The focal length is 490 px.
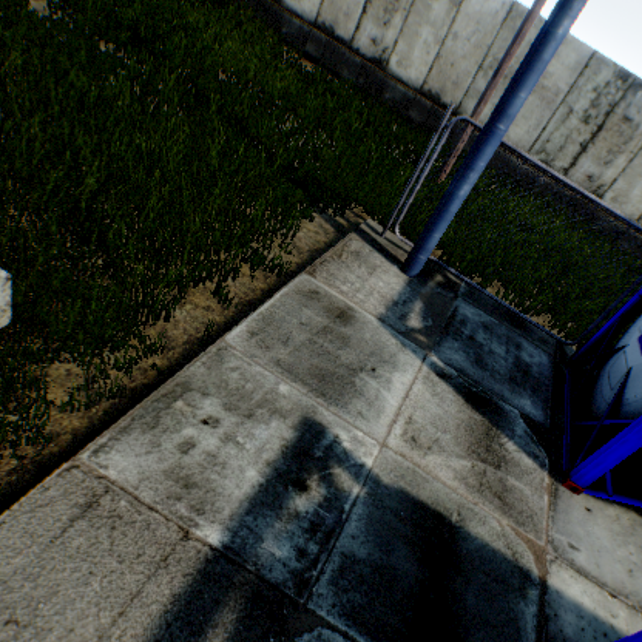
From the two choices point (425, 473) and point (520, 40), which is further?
point (520, 40)

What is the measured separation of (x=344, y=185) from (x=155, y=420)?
673 cm

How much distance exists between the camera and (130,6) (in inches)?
469

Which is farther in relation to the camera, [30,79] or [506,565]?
[30,79]

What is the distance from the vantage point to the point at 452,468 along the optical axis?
4965 mm

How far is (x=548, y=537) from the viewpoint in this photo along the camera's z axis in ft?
15.5

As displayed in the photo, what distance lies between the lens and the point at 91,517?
328cm

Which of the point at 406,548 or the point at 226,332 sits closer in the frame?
the point at 406,548

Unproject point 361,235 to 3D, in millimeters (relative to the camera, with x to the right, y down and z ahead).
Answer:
(685, -1340, 8313)

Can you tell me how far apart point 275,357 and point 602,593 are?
4053 mm

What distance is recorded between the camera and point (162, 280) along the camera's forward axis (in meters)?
5.54

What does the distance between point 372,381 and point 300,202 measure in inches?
159

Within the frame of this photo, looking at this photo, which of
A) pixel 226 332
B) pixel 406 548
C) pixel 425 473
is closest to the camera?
pixel 406 548

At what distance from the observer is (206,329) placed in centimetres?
498

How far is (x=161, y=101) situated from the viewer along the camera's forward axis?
8560 mm

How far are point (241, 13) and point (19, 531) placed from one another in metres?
15.8

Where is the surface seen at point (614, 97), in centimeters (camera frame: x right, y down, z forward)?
(775, -575, 1348)

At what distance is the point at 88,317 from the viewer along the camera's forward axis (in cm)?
467

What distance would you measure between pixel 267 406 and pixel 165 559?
1.72m

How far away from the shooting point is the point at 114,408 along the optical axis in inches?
167

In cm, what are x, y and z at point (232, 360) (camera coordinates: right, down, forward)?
(-87, 42, 495)

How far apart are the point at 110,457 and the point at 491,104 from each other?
14631 millimetres

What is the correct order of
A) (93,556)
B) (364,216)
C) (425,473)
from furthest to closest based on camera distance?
(364,216), (425,473), (93,556)
